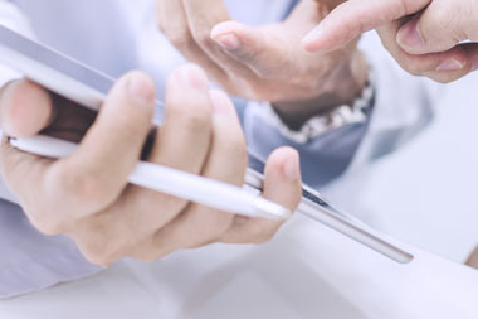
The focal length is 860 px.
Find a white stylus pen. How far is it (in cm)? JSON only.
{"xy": [170, 180], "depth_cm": 34.8}
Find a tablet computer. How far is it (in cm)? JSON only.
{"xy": [71, 78], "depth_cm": 32.7}
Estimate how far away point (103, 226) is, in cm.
38.1
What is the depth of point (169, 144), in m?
0.360
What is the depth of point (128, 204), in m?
0.376
